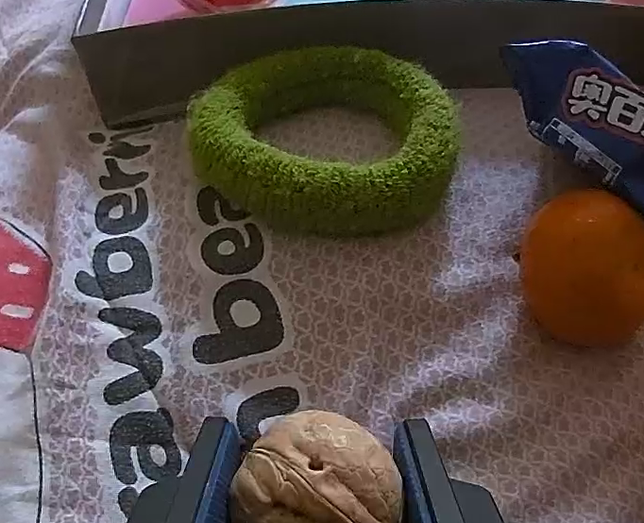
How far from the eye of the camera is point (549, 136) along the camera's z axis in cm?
13.5

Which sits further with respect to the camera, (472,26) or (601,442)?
(472,26)

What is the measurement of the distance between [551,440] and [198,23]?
0.15 metres

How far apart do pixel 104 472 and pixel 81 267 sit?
5.7cm

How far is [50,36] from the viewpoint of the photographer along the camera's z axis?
22.7cm

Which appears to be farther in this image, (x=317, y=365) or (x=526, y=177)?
(x=526, y=177)

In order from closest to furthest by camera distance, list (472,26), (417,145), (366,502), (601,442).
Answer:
(366,502) → (601,442) → (417,145) → (472,26)

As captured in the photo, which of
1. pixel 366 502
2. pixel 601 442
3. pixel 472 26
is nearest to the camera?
pixel 366 502

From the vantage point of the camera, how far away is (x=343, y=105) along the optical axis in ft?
0.60

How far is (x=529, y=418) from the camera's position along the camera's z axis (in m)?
0.13

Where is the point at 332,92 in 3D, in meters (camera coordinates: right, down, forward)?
(0.003, -0.054, 0.180)

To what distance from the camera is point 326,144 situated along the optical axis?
6.93 inches

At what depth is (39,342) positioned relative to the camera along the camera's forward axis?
133 mm

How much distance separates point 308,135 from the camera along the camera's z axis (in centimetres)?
17.8

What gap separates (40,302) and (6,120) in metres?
0.10

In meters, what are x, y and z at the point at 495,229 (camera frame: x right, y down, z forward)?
(0.047, -0.009, 0.154)

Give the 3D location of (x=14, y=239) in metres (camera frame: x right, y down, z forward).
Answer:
(-0.090, -0.007, 0.154)

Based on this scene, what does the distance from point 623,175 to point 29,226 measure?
16.2cm

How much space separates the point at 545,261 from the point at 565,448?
1.73 inches

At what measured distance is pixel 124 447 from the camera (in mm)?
121

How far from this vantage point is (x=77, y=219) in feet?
0.52

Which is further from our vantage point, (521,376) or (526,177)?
(526,177)
